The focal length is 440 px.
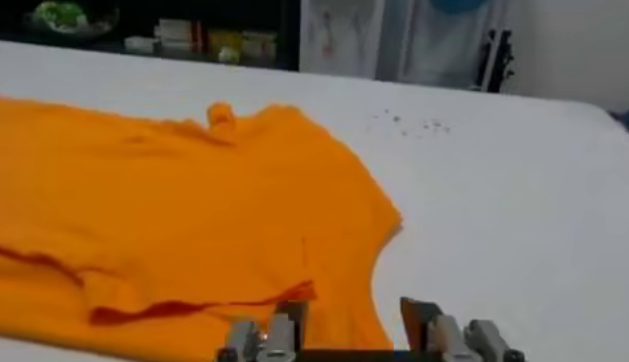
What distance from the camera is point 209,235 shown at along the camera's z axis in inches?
14.69

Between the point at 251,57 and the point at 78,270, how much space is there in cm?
172.7

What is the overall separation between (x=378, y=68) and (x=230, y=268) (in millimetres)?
1853

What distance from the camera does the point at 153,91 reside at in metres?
0.64

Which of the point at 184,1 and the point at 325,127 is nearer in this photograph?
the point at 325,127

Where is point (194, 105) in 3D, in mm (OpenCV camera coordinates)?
(-163, -103, 609)

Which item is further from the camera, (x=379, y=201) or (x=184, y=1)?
(x=184, y=1)

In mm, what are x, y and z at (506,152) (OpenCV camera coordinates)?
(243, -36, 541)

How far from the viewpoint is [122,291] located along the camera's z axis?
307 millimetres

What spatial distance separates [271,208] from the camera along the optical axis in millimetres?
412

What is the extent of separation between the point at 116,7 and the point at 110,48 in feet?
0.94

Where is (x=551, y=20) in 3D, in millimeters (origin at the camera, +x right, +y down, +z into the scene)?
(1012, -683, 1849)

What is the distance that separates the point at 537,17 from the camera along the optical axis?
185.3cm

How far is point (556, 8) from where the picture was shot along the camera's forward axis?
182.5cm

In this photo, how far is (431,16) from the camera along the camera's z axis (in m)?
1.92

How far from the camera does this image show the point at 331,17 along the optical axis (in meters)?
1.63

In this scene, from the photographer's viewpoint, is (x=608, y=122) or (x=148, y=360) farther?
(x=608, y=122)

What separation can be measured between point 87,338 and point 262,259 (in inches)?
5.15

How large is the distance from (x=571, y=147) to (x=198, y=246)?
1.612 ft

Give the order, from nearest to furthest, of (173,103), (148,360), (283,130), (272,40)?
(148,360) < (283,130) < (173,103) < (272,40)

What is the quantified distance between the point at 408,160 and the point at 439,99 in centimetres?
21.2

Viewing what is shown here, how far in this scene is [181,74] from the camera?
706 millimetres

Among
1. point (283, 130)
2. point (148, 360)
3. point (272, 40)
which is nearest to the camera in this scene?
point (148, 360)
